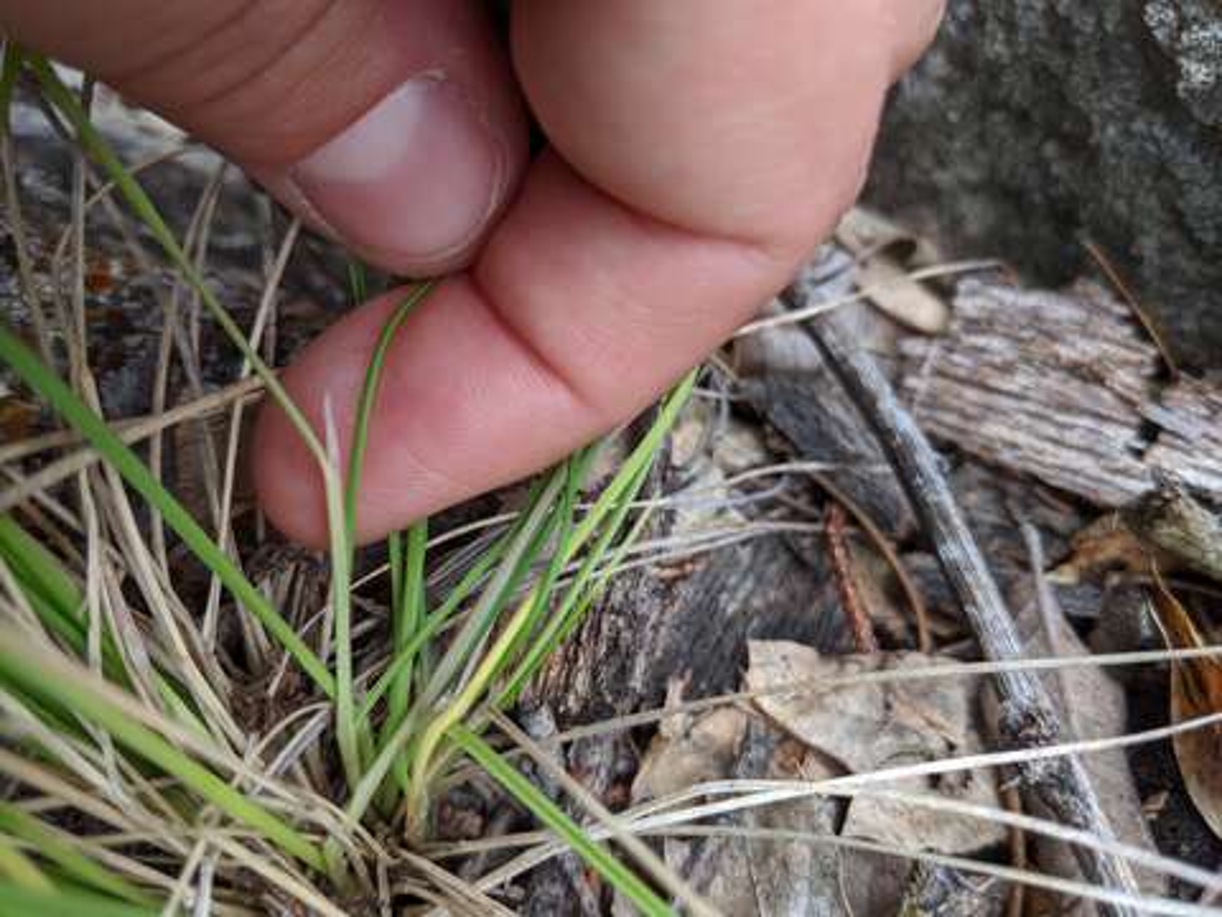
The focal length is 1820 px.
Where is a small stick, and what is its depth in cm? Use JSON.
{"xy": [889, 559], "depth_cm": 16.6}
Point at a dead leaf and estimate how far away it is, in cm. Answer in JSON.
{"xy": [1085, 722], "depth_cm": 15.5}
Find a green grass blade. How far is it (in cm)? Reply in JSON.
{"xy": [347, 543], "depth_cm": 14.3}
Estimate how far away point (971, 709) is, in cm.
15.6
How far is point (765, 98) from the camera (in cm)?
13.7
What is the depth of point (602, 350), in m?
0.153
